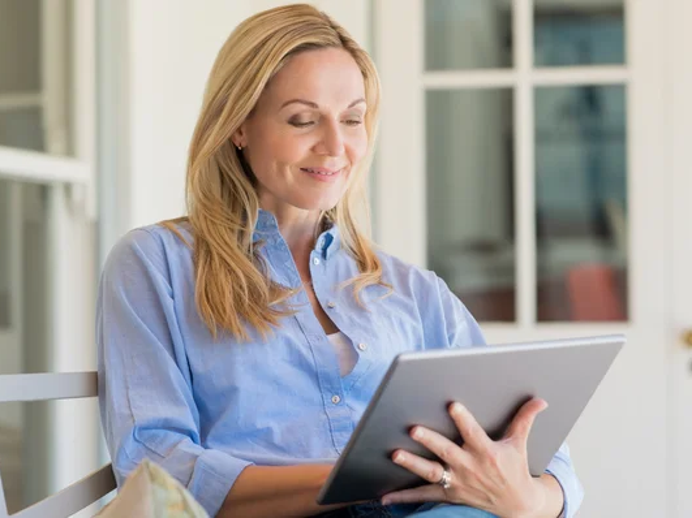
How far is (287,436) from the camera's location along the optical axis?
158 cm

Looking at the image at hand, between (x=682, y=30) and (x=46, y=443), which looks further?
(x=682, y=30)

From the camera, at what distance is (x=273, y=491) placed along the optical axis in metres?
1.44

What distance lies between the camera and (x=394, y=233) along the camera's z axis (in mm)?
3463

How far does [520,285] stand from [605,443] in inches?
20.8

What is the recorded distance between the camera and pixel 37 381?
144cm

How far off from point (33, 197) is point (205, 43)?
897mm

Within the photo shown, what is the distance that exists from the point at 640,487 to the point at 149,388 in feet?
7.19

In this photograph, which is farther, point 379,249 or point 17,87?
point 17,87

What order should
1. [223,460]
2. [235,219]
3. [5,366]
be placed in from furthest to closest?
[5,366] → [235,219] → [223,460]

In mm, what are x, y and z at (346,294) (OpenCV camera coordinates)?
(0, 56, 1758)

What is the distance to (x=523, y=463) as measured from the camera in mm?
1401

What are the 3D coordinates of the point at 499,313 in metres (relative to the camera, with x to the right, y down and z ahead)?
(0.47, 0.16, 3.43)

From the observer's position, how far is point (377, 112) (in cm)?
190

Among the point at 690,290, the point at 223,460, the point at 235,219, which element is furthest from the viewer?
the point at 690,290

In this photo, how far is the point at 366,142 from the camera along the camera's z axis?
182 cm

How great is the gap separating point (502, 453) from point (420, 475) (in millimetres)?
108

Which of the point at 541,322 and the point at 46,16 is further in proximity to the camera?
the point at 541,322

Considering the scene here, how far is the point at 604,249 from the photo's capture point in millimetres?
3393

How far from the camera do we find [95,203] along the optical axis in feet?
8.88

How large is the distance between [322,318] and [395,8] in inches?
77.1

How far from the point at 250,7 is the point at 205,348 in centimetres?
210

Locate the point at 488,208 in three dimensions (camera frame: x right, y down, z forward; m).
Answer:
(0.43, -0.15, 3.44)
